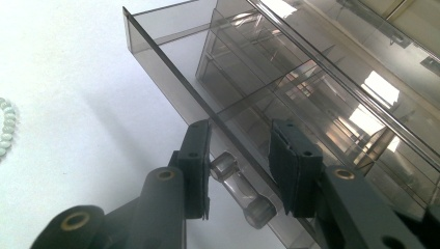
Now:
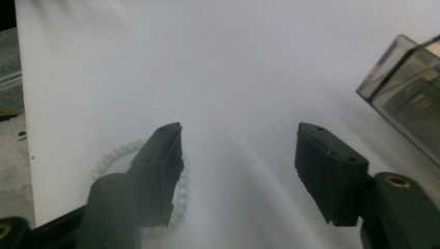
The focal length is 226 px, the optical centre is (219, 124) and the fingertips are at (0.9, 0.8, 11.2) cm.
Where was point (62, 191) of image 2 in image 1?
out of view
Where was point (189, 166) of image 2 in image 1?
[19, 118]
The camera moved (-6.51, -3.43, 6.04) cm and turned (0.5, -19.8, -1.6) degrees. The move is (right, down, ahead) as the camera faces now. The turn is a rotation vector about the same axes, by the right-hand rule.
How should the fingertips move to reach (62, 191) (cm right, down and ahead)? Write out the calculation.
Same point in image 1: out of view, so can't triangulate
Estimated depth ≈ 14.5 cm
Right of the camera = (x − centre x) × depth ÷ focal length = (62 − 219) × 14.5 ÷ 226 = -10.1 cm
Down from the camera = (y − centre y) × depth ÷ focal length = (191 − 124) × 14.5 ÷ 226 = 4.3 cm
From the fingertips = (right, down, depth) − fingertips = (-10.1, 4.3, 14.5) − (0.9, 0.8, 11.2) = (-11.0, 3.5, 3.3) cm
Between the fingers? no
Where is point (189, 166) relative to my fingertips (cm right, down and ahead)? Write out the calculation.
Same point in image 1: (19, 118)
Lens distortion: small
Corrected for the turn = (19, 118) rotated by (-0.5, 19.8, 1.6) degrees = (129, 117)
Parallax in x = 129 − 189 = -60 px
Pixels from centre = 129 − 219 = -90 px
Depth = (focal length × move right − pixels from centre × move ahead) ÷ parallax = (226 × (-6.51) − (-90) × 6.04) ÷ (-60) = (-1471.26 − (-543.6)) ÷ (-60) = -927.66 ÷ (-60) = 15.5 cm
Right of the camera = (x − centre x) × depth ÷ focal length = (189 − 219) × 15.5 ÷ 226 = -2.1 cm
Down from the camera = (y − centre y) × depth ÷ focal length = (166 − 124) × 15.5 ÷ 226 = 2.9 cm
From the fingertips = (right, down, depth) − fingertips = (-2.1, 2.9, 15.5) − (0.9, 0.8, 11.2) = (-3.0, 2.1, 4.3) cm
Between the fingers? no
